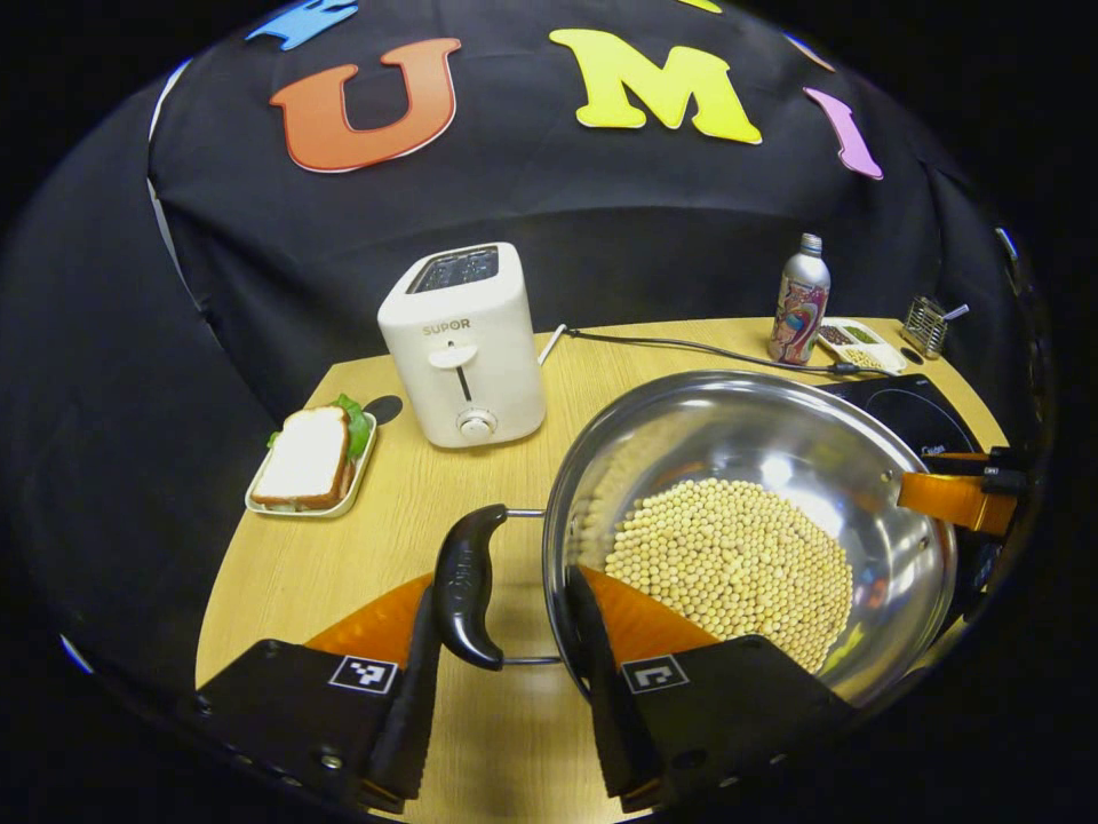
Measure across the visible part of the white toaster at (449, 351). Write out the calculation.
Physical size ≈ 11.2 cm
Edge pixels: (393, 363), (533, 335)
Apparent size = √((533 - 393)² + (363 - 335)²) = 143 px
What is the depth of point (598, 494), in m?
0.197
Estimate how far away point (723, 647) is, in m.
0.068
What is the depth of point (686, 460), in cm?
22.8
